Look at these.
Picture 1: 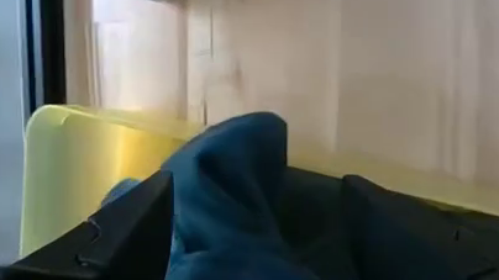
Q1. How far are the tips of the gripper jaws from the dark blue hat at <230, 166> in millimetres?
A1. 19 millimeters

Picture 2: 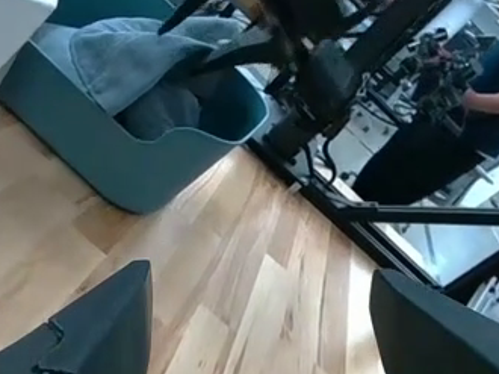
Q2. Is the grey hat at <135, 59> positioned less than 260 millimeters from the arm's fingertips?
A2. No

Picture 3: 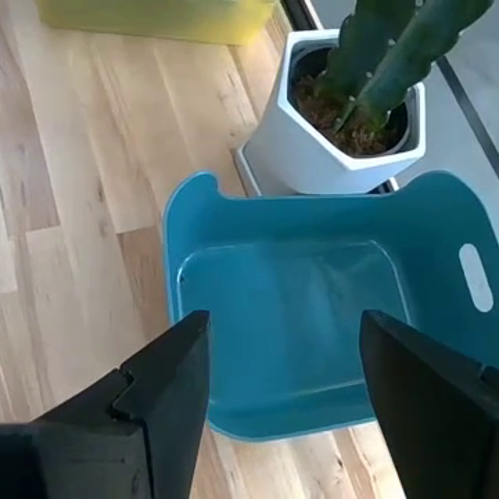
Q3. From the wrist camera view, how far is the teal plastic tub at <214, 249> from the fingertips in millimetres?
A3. 319 millimeters

